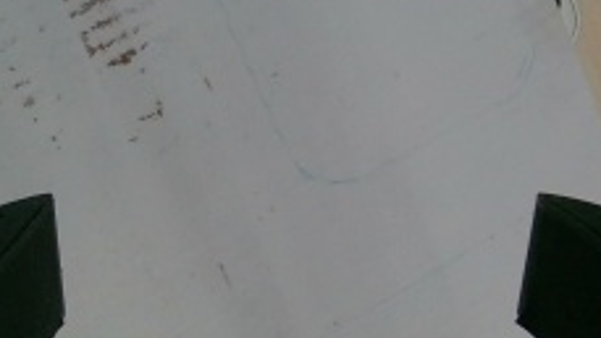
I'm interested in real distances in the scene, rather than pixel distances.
| Euclidean point (439, 213)–point (250, 281) | 12.4 cm |
| camera-to-point (476, 195) distance | 36.5 cm |
| estimated depth of point (439, 213) | 35.7 cm |
| point (227, 187) to point (478, 100) dist | 16.7 cm |
| point (129, 289) depth (from camera) | 29.8 cm |
| point (534, 286)–point (476, 195) distance | 27.4 cm |
